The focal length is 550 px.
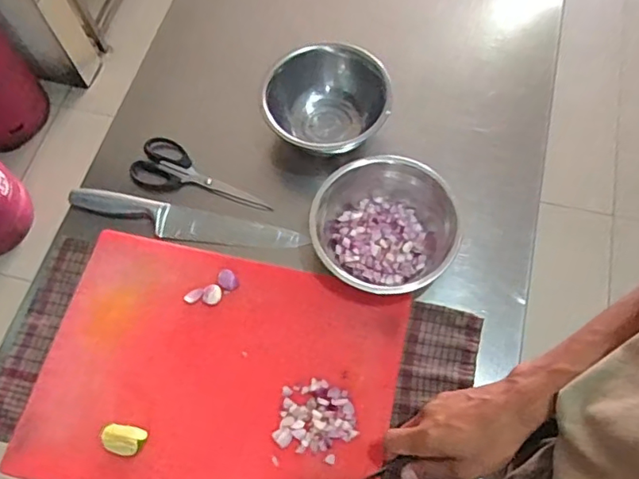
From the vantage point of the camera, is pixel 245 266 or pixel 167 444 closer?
pixel 167 444

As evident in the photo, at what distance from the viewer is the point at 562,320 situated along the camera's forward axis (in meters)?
1.778

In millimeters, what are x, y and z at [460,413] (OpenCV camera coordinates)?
(128, 158, 488)

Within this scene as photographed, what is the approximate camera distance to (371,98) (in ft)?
2.447

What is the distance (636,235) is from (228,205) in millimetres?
1393

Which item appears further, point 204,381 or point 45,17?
point 45,17

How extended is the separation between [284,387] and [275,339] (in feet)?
0.179

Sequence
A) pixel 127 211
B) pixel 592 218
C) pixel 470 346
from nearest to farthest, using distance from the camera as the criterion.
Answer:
1. pixel 470 346
2. pixel 127 211
3. pixel 592 218

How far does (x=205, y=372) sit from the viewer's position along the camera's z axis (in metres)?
0.608

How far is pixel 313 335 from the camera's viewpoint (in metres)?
0.622

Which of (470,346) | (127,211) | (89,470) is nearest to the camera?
(89,470)

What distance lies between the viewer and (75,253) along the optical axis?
2.300ft

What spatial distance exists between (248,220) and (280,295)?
12.3 centimetres

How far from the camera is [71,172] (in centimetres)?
163.4

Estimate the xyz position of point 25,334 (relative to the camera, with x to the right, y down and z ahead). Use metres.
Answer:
(-0.346, 0.112, 0.653)

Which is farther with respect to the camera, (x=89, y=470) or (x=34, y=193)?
(x=34, y=193)

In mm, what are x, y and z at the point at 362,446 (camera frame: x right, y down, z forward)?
(45, 219, 569)

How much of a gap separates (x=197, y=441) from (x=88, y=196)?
0.345 metres

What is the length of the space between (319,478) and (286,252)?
10.45 inches

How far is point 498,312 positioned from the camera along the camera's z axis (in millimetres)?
643

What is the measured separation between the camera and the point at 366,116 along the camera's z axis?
75.7cm

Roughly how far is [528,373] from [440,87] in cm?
44.9

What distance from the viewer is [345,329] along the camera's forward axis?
24.60 inches
